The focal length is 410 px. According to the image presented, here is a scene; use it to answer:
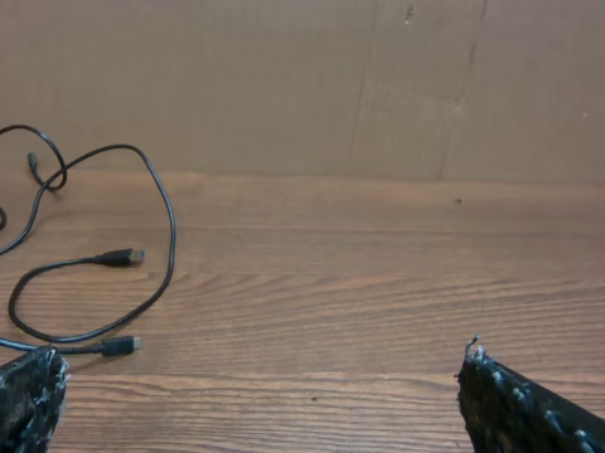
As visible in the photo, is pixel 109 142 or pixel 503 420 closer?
pixel 503 420

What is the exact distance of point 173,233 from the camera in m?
0.433

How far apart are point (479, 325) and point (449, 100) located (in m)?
0.360

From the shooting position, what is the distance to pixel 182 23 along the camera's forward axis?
51.4 centimetres

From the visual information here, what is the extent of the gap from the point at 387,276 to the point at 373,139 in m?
0.267

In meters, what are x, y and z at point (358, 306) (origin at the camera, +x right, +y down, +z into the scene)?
(0.050, 0.073, 0.377)

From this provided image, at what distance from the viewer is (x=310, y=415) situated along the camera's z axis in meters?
0.275

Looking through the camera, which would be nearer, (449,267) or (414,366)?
(414,366)

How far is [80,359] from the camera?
292 mm

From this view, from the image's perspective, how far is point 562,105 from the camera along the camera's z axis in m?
0.629

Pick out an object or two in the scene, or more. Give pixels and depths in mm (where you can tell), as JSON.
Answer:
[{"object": "looped cable", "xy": [172, 239]}, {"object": "brown wall", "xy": [369, 76], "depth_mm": 576}]

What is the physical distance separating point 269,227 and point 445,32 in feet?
1.169

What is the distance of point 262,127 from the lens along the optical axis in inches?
23.21

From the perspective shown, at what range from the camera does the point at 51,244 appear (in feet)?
1.351

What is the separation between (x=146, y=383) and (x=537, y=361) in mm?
303

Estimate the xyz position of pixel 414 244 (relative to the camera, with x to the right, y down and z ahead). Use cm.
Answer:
(12.7, 2.1, 48.2)

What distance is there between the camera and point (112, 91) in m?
0.541

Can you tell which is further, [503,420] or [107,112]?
[107,112]
